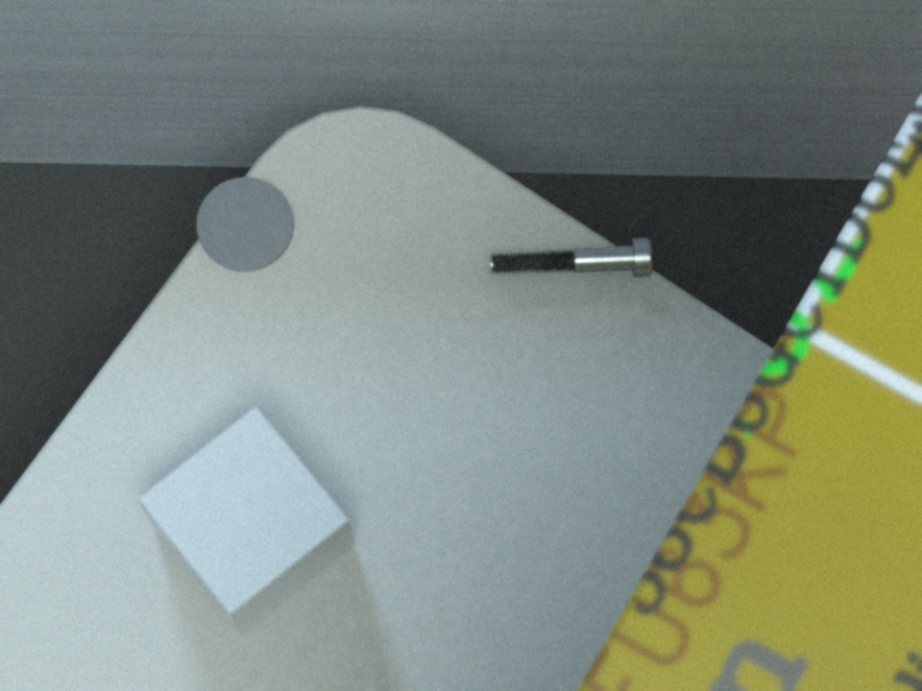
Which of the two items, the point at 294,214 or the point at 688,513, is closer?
the point at 688,513

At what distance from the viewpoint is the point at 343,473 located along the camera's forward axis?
610 mm

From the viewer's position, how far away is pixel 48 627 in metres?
0.601

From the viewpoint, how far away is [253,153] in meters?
0.736

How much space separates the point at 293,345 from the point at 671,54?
123mm

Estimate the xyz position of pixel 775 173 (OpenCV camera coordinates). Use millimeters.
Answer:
(90, -49, 744)

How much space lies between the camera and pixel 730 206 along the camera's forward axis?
29.37 inches

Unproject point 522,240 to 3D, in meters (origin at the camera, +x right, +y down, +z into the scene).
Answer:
(0.015, -0.025, 0.625)

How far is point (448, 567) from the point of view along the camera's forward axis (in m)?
0.605

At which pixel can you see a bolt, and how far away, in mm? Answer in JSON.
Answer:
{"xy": [579, 260], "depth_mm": 616}

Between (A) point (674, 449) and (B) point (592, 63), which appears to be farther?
(B) point (592, 63)

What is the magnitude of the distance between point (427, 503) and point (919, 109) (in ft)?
1.007

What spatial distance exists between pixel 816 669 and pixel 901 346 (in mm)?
40

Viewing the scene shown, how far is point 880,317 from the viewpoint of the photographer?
30.9 cm

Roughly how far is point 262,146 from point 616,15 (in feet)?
0.459

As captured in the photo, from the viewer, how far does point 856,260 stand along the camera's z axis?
311 millimetres

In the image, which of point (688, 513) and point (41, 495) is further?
point (41, 495)

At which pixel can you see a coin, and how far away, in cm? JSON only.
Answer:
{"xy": [245, 225], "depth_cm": 62.3}

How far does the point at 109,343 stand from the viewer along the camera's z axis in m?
0.735
